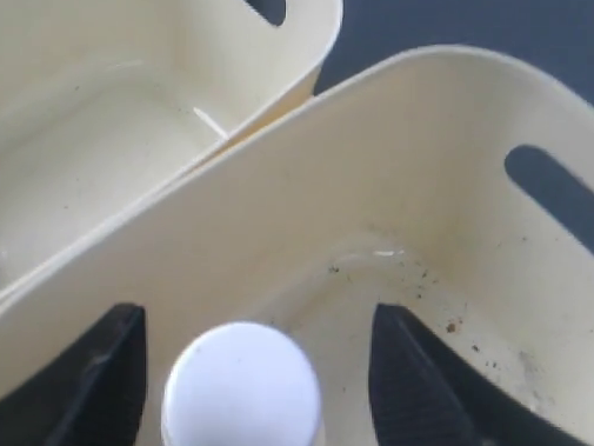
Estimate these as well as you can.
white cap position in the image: (x=240, y=404)
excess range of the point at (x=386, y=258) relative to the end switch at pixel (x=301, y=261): end switch not visible
